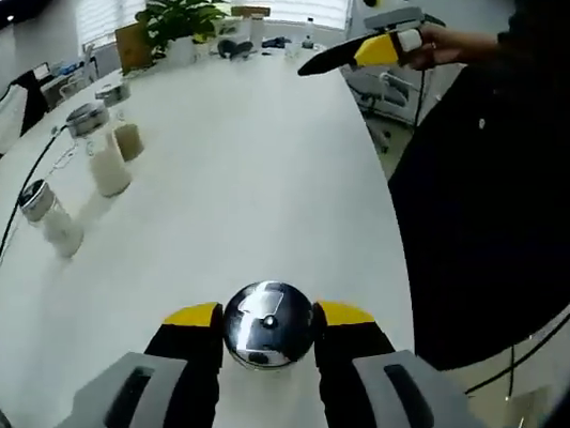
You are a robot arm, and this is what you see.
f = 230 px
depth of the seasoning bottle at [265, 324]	0.099 meters
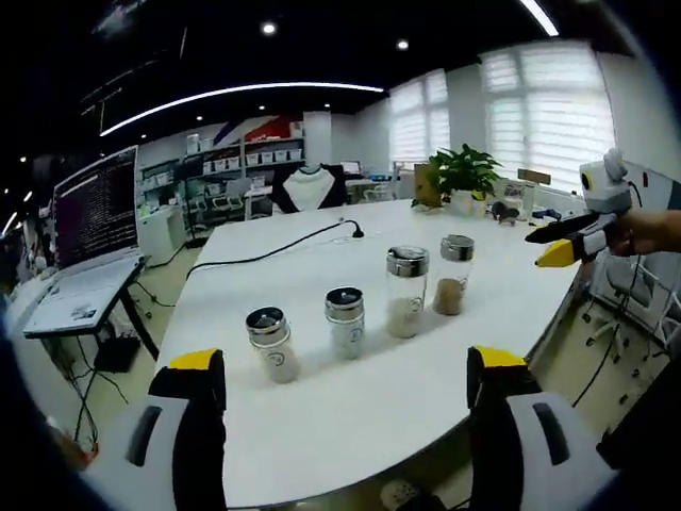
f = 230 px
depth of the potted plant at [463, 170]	0.913 meters
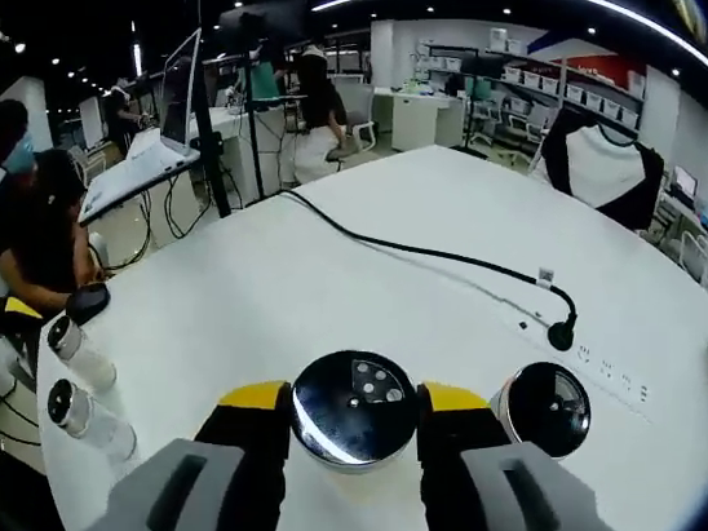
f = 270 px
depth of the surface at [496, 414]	0.098 meters
